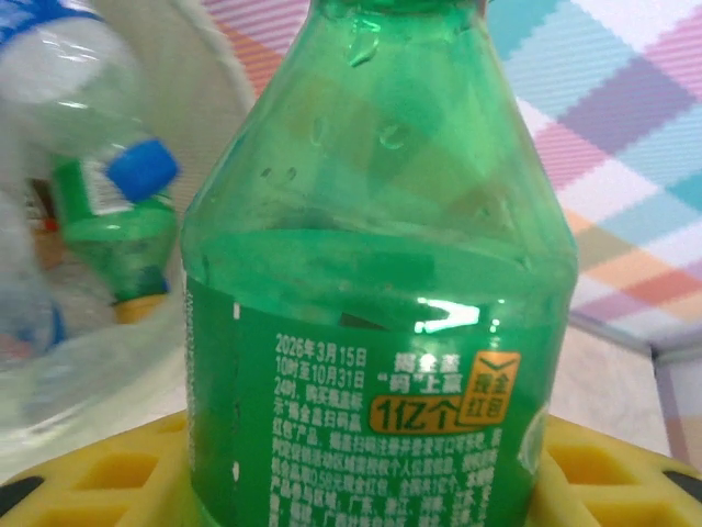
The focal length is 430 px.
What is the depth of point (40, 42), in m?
0.175
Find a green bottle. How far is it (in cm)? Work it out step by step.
Location: (121, 236)
Opposite edges: (75, 159), (166, 292)
Apparent size = √((166 − 75)² + (292 − 159)²) = 161 px
Physical size ≈ 8.5 cm
Depth = focal length × physical size / apparent size = 430 × 8.5 / 161 = 22.7 cm
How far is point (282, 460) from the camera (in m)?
0.052
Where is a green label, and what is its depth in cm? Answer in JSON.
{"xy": [325, 425], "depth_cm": 5.0}
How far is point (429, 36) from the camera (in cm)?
5.8
